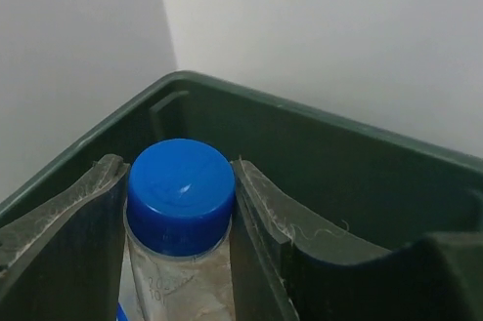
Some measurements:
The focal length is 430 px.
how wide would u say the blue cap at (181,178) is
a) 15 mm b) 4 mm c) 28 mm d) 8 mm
c
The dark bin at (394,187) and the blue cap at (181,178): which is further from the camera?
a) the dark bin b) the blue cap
a
